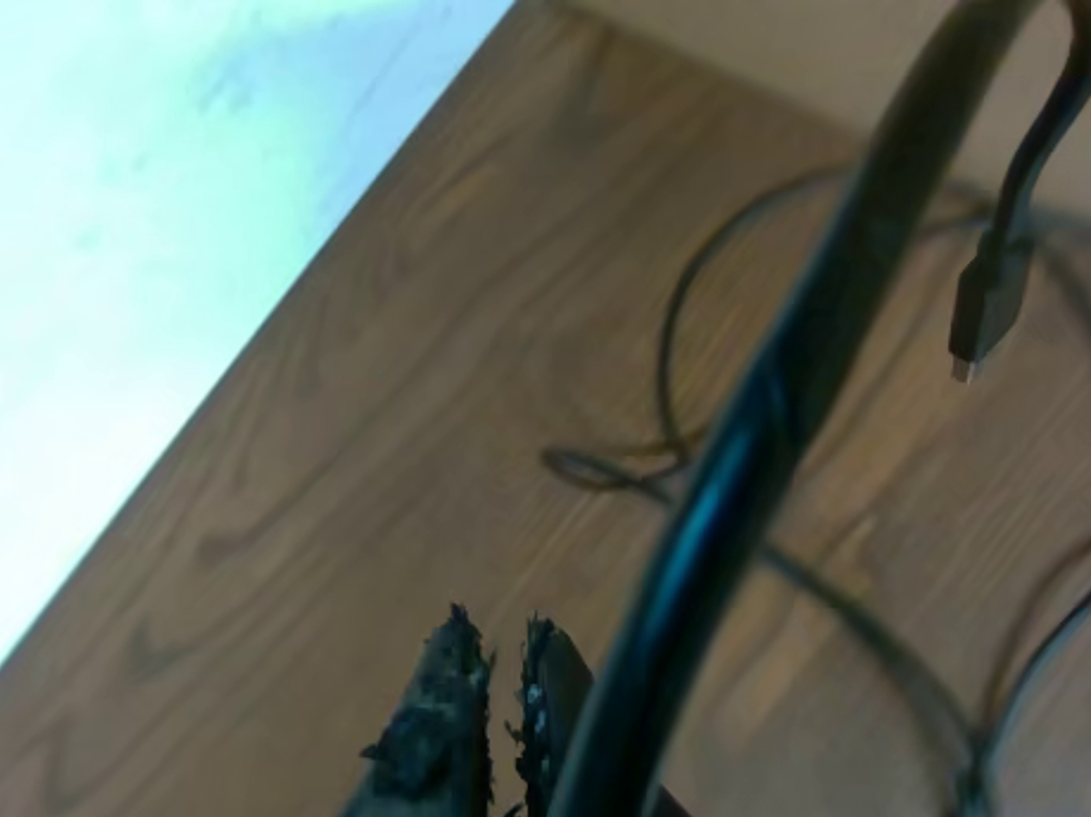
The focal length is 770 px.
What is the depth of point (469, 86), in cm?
47.6
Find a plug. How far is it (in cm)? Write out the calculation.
Location: (994, 276)
Opposite edges: (968, 380), (1003, 239)
Size in pixels = √((1003 − 968)² + (380 − 239)²) = 145 px
Real size ≈ 6.6 cm
Distance = focal length × real size / size in pixels = 770 × 6.6 / 145 = 35.0 cm
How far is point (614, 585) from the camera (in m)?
0.370
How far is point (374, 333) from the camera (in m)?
0.453
